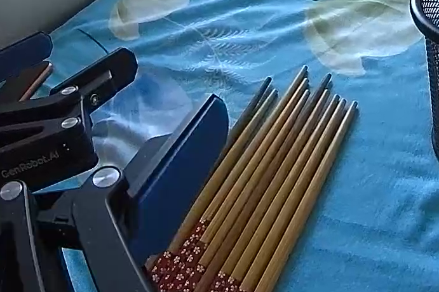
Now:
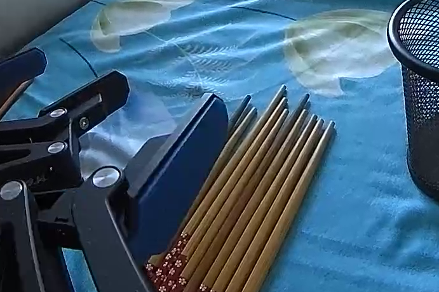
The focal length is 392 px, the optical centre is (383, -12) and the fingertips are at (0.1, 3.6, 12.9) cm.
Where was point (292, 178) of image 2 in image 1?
[314, 159]
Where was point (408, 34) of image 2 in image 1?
[431, 7]
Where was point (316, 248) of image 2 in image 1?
[338, 233]
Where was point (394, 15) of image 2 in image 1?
out of view
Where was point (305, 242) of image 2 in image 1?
[327, 226]
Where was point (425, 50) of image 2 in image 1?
out of view
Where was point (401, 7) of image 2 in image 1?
out of view
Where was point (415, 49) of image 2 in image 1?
out of view
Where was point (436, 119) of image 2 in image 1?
out of view
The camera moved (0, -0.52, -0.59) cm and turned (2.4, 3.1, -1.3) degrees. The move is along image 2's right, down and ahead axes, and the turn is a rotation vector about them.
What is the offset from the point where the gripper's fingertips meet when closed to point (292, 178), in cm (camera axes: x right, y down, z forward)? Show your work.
Match in image 1: (314, 159)
Lens distortion: too large to triangulate
Depth by eye ≈ 21.5 cm
Right of the camera ≈ -5.6 cm
Down from the camera ≈ 11.6 cm
From the fingertips = (right, down, depth) - fingertips = (-5.6, 11.6, 21.5) - (0.1, 3.6, 12.9) = (-5.7, 8.0, 8.6) cm
Between the fingers? no
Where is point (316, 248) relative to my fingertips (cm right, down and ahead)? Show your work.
Match in image 1: (338, 233)
Lens distortion: too large to triangulate
Depth by eye ≈ 17.2 cm
Right of the camera ≈ -3.5 cm
Down from the camera ≈ 13.8 cm
From the fingertips = (right, down, depth) - fingertips = (-3.5, 13.8, 17.2) - (0.1, 3.6, 12.9) = (-3.6, 10.2, 4.3) cm
Between the fingers? no
